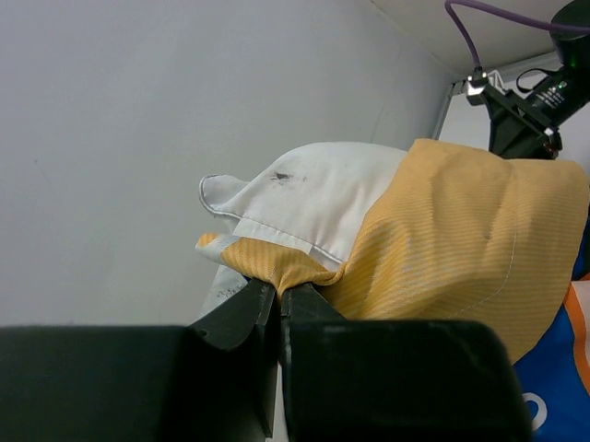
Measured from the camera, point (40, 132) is 49.2 cm away.
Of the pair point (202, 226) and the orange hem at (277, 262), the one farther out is point (202, 226).
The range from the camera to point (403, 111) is 82.9 cm.
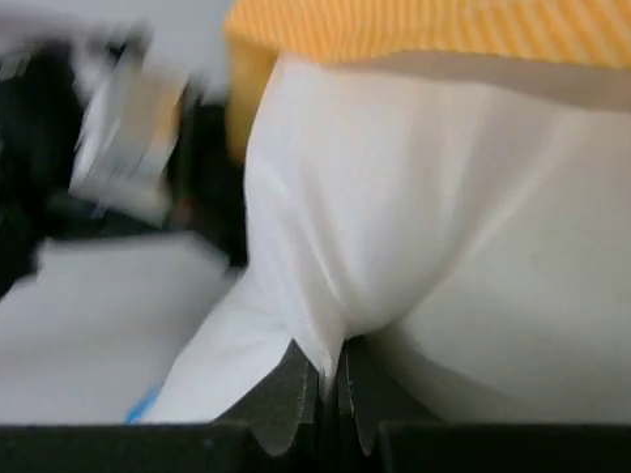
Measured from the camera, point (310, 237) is 12.0 cm away.
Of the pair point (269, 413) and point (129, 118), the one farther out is point (129, 118).
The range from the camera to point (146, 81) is 21.1 cm.
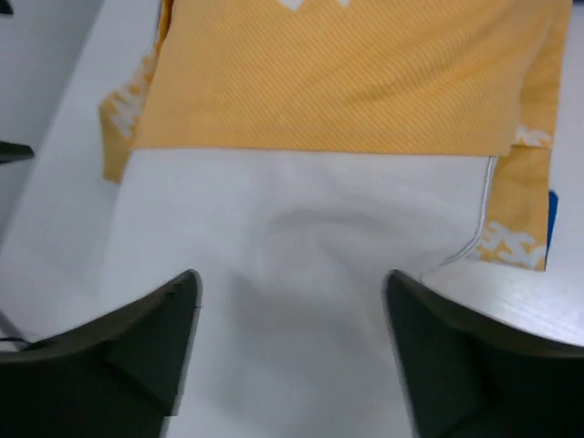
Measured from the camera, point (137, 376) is 9.1 cm away.
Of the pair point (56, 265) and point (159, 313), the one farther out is point (56, 265).
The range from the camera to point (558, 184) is 28.4 cm.
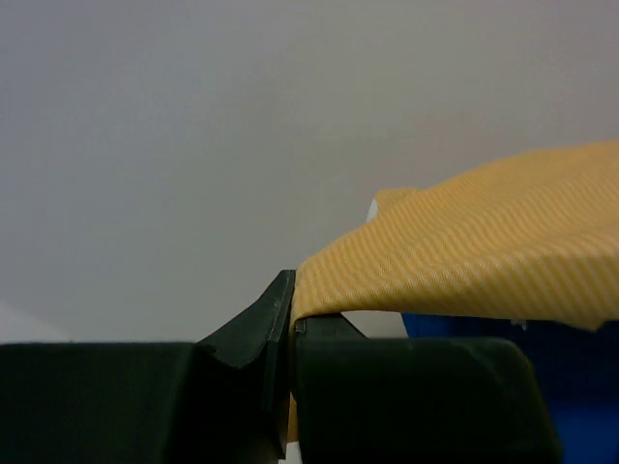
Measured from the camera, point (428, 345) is 3.4 cm away.
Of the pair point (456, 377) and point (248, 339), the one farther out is point (248, 339).
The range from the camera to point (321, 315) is 9.7 cm.
